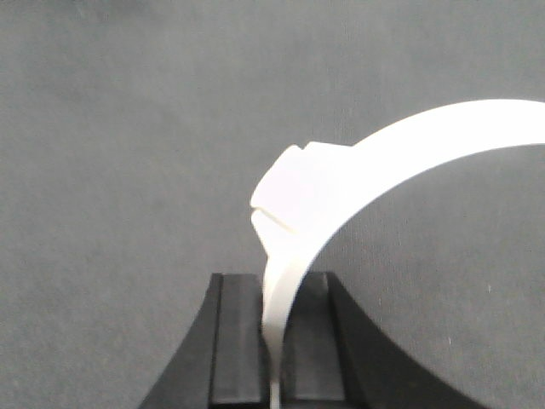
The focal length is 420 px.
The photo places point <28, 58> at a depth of 59.3 centimeters.
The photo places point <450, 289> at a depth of 35.8 centimeters.
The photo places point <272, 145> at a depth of 46.7 centimeters.
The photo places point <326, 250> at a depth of 38.7 centimeters.
